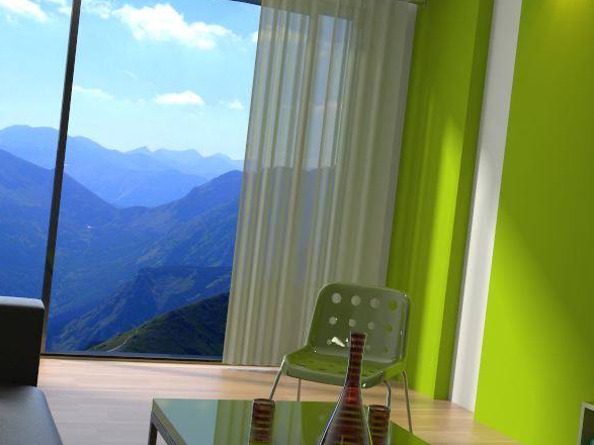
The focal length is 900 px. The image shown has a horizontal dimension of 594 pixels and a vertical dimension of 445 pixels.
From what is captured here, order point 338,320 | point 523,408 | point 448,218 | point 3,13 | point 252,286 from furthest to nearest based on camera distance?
1. point 3,13
2. point 252,286
3. point 448,218
4. point 523,408
5. point 338,320

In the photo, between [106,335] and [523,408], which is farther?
[106,335]

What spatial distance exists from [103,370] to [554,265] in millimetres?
2690

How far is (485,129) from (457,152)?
22 centimetres

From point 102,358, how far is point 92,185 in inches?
249

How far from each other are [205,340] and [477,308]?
7144 millimetres

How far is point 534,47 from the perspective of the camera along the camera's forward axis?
4.78m

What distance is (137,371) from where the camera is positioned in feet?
17.9

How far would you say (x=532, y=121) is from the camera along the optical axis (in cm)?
472

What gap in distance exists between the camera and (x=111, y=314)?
38.8 ft

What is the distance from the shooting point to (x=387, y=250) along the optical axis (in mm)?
6289

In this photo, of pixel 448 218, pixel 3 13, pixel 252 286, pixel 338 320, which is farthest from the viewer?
pixel 3 13

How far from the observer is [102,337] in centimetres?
1182

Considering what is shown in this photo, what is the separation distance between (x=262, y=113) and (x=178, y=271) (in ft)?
21.0

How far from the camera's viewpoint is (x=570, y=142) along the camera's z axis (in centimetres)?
438

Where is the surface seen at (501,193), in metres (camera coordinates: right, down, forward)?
(1.14, -0.16, 4.95)

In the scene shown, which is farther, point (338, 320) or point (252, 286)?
point (252, 286)

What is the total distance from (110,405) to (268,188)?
6.15 ft

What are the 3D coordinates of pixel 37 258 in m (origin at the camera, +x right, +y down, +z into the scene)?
(-3.22, 0.45, 11.57)

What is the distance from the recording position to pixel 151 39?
1181 cm

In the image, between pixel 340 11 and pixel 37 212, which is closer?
pixel 340 11

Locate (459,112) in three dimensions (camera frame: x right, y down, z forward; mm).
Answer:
(1010, -682, 5512)

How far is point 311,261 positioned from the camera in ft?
19.7
